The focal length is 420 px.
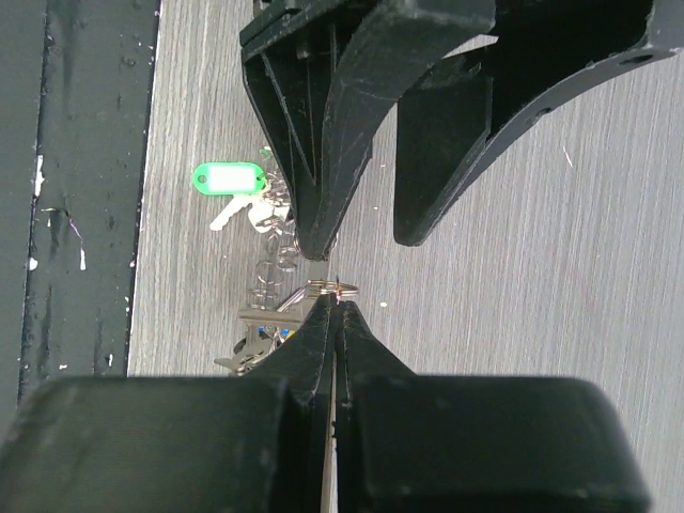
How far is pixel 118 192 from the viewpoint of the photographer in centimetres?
27.3

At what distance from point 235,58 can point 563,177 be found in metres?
0.319

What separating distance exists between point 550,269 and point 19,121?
0.442m

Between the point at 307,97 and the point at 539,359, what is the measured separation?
0.380 metres

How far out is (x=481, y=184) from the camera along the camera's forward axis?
0.373 m

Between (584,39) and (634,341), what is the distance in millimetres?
466

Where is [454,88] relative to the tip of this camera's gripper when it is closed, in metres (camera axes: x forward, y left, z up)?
(0.000, -0.043, 0.078)

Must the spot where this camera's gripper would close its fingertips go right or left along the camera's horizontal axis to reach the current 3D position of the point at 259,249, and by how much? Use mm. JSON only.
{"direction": "left", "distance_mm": 59}

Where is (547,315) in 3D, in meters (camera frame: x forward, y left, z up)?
(0.415, -0.204, -0.060)

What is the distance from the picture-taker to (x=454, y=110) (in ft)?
0.499

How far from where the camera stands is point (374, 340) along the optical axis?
0.328ft

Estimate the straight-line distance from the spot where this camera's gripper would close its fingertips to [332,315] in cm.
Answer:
2.8

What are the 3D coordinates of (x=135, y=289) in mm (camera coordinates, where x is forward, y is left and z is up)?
(282, 141, -22)

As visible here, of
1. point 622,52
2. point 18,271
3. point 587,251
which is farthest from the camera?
point 587,251

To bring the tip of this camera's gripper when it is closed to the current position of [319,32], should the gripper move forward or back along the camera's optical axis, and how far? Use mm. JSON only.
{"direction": "back", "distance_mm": 41}

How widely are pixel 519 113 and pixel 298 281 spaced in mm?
220

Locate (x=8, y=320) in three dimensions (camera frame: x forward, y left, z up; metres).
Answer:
(0.256, 0.208, -0.040)

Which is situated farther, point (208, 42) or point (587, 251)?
point (587, 251)

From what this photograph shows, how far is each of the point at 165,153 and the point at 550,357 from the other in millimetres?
399

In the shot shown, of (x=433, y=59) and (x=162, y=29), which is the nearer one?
(x=433, y=59)

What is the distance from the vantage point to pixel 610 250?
1.439 ft

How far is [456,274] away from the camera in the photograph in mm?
372

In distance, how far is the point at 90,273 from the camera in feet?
0.890

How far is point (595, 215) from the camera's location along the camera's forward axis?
42.6cm

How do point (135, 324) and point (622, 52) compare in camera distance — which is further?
point (135, 324)

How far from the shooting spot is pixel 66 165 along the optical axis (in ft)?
0.857

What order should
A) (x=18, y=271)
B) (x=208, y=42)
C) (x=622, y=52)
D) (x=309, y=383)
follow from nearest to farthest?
1. (x=309, y=383)
2. (x=622, y=52)
3. (x=18, y=271)
4. (x=208, y=42)
